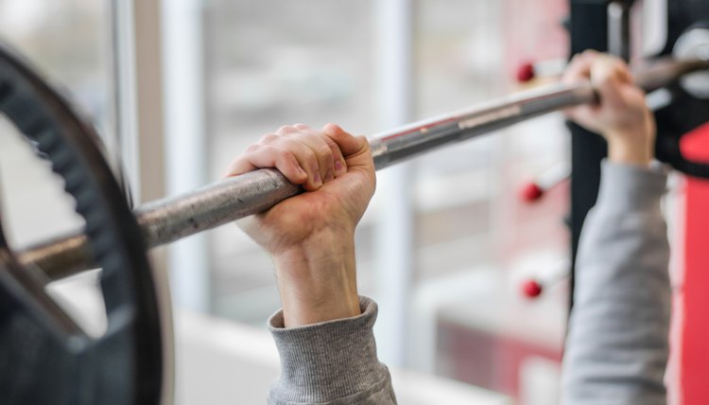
| the ribbed cuff seen at (x=630, y=187) z distance from camera (m) | 1.41 |
